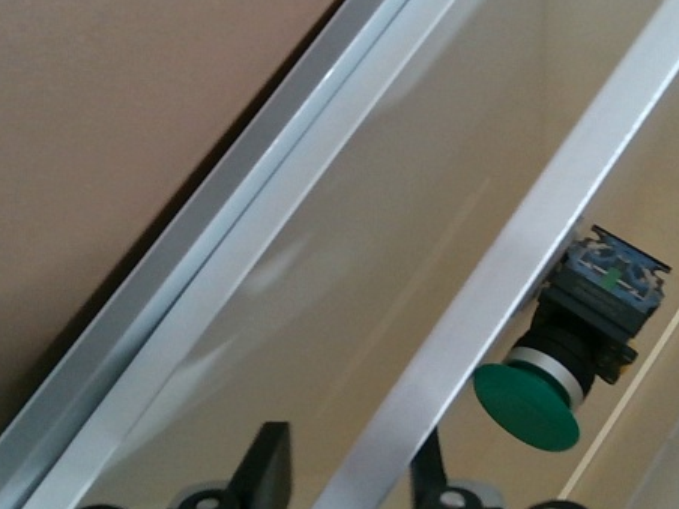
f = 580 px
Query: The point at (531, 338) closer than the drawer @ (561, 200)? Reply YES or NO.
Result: NO.
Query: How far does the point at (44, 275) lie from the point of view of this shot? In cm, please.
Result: The depth is 14.5 cm.
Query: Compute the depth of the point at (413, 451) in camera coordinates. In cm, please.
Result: 12.6 cm, roughly.
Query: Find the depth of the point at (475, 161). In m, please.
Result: 0.243 m from the camera.
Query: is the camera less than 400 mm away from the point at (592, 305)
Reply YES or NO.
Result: YES.
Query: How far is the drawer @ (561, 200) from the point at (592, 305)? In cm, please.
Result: Around 8.5 cm, point to point.
